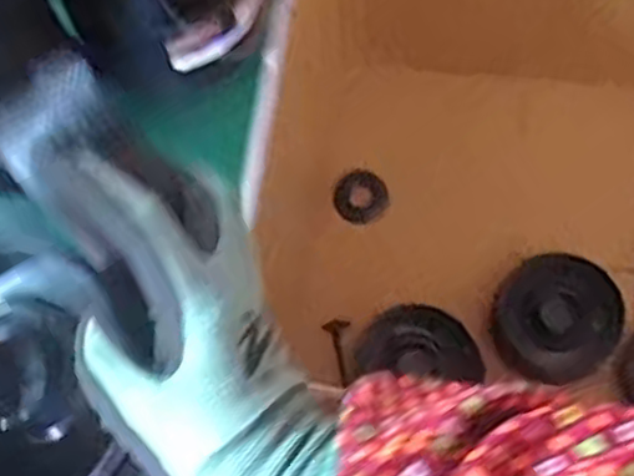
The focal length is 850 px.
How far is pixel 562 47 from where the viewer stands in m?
0.980

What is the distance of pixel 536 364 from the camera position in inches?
33.93

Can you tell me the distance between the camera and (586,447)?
0.306 meters

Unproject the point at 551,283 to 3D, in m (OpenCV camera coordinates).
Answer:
(0.237, 0.049, 0.870)

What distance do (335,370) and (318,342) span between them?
1.52 inches

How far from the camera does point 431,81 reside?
950 millimetres

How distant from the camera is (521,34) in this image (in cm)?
97.7

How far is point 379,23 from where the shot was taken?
0.921 meters

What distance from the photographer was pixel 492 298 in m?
0.872

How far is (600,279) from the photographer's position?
2.862ft

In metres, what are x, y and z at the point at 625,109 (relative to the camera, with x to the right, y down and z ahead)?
(0.331, -0.134, 0.947)

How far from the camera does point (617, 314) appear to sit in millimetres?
877

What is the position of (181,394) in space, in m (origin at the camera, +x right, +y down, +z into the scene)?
(-0.053, 0.062, 0.325)
